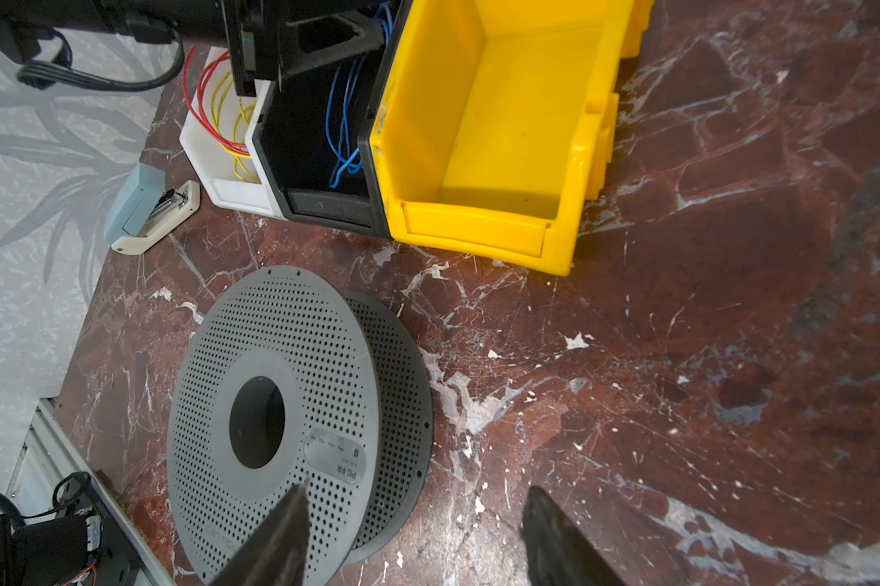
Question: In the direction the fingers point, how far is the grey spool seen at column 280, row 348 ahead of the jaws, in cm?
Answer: 12.8cm

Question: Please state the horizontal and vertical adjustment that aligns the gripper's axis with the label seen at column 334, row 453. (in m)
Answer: 0.040m left; 0.065m down

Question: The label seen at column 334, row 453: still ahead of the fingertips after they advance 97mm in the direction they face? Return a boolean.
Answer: false

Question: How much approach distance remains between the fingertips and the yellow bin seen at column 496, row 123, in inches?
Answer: 8.7in

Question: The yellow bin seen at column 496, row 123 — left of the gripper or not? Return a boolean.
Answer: false

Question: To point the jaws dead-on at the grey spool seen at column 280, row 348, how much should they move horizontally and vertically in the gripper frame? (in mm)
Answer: 84mm left; 37mm down

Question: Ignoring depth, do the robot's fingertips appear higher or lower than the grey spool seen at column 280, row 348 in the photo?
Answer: lower

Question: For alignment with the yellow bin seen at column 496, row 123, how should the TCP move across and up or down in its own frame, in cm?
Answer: 6.6cm right; 8.7cm up

